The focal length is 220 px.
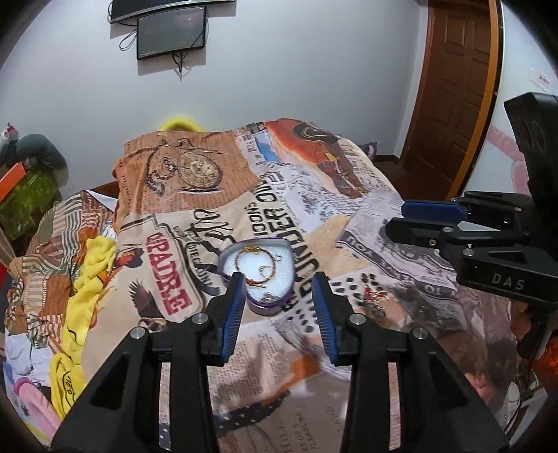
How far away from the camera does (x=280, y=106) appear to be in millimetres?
1315

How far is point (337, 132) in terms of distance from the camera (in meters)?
1.624

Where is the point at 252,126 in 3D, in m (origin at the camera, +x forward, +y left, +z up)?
(0.776, 0.107, 0.385)

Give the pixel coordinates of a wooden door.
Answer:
(457, 91)

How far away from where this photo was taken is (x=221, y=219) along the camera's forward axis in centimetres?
41.0

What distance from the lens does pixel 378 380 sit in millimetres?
47

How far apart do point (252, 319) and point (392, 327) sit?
0.165 meters

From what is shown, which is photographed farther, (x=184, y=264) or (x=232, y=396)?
(x=184, y=264)

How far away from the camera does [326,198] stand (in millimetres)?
415

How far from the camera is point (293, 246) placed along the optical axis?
1.060ft

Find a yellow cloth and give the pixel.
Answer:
(83, 279)

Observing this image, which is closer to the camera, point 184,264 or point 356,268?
point 356,268

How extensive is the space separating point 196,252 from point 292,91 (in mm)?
1374

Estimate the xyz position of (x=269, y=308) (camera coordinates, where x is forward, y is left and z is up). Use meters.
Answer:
(0.236, 0.012, -0.098)

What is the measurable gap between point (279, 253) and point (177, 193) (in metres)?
0.318

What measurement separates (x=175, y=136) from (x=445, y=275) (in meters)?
0.756

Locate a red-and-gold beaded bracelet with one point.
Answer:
(253,263)

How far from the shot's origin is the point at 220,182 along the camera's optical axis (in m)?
0.552

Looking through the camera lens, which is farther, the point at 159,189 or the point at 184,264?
the point at 159,189

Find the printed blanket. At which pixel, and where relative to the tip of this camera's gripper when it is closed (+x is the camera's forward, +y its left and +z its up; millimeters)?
[314,223], offset (221, -57, 37)

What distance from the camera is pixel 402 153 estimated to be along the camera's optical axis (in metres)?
1.904
